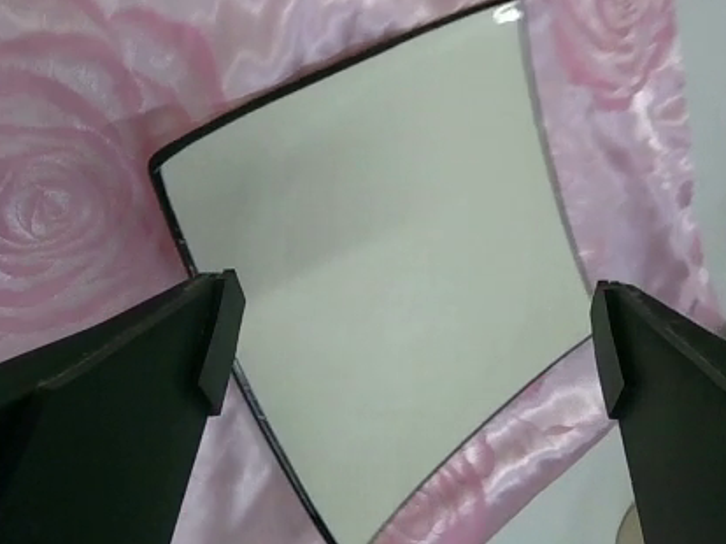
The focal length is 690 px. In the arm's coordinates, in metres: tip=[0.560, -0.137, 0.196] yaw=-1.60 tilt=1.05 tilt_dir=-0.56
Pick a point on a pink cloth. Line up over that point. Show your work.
Pink cloth: at (64, 30)
Where the gripper would land: (164, 246)
Error right in the image ≈ -0.036 m
Error up in the image ≈ 0.076 m
Image right, in the arm's axes = (cos(yaw), sin(yaw)) = (cos(-1.60), sin(-1.60)) = (-0.029, -1.000)
Image up, in the arm's axes = (-sin(yaw), cos(yaw)) = (1.000, -0.029)
Move = error right × image right + error up × image up = -0.036 × (-0.029, -1.000) + 0.076 × (1.000, -0.029) = (0.077, 0.034) m
Target = tip + move = (0.560, -0.137) + (0.077, 0.034) = (0.637, -0.103) m
Distance to move = √(0.077² + 0.034²) = 0.084 m
Lined up to begin with (within 0.02 m)? 0.084 ≥ 0.02, so no
